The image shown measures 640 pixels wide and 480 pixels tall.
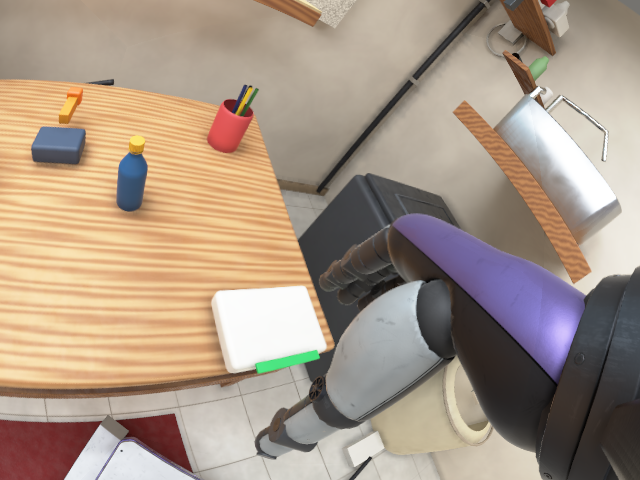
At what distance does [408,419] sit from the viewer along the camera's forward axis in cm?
120.6

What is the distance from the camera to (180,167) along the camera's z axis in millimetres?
706

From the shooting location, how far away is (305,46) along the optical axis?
1.248 meters

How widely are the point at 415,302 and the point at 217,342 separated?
0.491m

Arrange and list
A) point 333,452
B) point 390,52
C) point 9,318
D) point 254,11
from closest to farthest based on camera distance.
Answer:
1. point 9,318
2. point 254,11
3. point 333,452
4. point 390,52

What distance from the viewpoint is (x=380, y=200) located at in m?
1.097

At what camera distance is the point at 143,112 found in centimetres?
73.5

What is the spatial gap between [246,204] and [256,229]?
85 millimetres

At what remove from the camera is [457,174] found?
1.492 m

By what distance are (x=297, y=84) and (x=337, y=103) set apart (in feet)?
1.038

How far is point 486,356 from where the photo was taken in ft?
0.267

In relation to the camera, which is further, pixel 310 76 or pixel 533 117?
pixel 310 76

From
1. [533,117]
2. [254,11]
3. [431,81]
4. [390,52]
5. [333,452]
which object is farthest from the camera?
[431,81]

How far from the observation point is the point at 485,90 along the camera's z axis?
131.0 centimetres

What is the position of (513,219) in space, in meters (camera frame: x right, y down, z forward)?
(0.993, -0.105, 1.232)

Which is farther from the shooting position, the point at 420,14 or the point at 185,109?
the point at 420,14

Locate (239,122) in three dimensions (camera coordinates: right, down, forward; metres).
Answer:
(-0.235, -0.344, 0.765)

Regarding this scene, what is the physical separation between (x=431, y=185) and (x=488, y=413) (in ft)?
5.637

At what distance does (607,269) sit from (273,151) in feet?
6.718

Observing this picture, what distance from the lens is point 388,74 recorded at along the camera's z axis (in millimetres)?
1552

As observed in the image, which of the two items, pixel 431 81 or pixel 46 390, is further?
pixel 431 81

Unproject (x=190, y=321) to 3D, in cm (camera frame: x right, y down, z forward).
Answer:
(-25.3, 15.9, 50.4)

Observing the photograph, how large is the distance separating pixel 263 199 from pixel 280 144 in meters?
1.114
